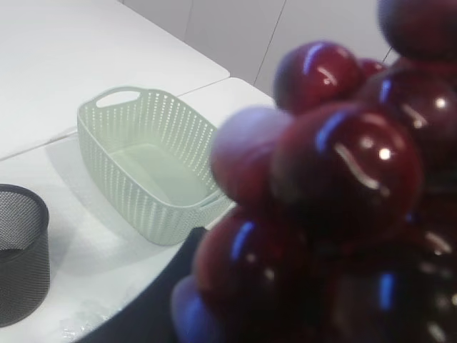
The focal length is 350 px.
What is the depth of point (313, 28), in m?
1.17
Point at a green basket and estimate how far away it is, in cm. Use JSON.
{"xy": [145, 146], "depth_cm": 54.9}
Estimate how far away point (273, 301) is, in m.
0.07
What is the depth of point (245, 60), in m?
1.38
